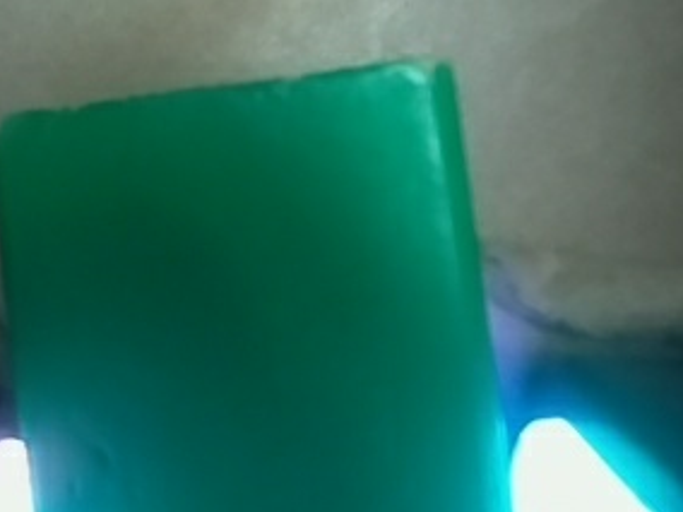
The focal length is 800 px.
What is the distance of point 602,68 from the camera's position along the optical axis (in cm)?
7.3

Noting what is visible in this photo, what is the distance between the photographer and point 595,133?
73 millimetres

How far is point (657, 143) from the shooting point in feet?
0.244

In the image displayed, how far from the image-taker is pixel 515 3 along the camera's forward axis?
7.1cm

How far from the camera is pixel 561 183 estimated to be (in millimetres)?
74

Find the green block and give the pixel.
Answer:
(236, 393)
